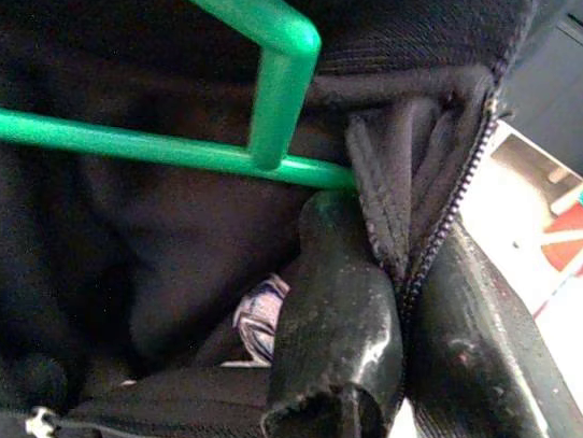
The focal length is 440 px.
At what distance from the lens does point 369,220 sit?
68mm

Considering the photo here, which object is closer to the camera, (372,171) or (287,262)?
(372,171)

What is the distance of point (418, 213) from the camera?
0.223 ft

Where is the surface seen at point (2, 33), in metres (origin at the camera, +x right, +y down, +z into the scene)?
(-0.062, -0.040, 0.094)

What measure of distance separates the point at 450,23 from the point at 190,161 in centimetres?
5.7

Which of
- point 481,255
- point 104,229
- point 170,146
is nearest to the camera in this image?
point 481,255

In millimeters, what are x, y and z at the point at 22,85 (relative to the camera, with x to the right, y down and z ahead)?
(-62, -31, 101)

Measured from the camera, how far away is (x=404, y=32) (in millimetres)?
77

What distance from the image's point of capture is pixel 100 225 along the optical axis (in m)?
0.127

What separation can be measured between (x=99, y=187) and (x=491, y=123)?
0.312 feet

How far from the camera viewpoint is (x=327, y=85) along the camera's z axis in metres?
0.082

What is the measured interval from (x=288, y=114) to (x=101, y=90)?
0.151 feet

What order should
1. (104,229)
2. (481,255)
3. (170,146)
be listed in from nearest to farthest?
(481,255) < (170,146) < (104,229)

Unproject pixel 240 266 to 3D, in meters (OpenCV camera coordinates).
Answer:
(-0.013, 0.012, 0.112)

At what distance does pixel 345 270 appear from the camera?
0.061 metres

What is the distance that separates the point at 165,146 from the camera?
3.65 inches

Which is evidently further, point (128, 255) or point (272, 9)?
point (128, 255)

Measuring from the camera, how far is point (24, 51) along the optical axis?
0.096 meters

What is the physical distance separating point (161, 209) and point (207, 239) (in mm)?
14

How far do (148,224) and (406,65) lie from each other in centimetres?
7.7

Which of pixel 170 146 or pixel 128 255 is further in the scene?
pixel 128 255

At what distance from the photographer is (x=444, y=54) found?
76mm

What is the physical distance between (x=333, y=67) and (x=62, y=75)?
62mm
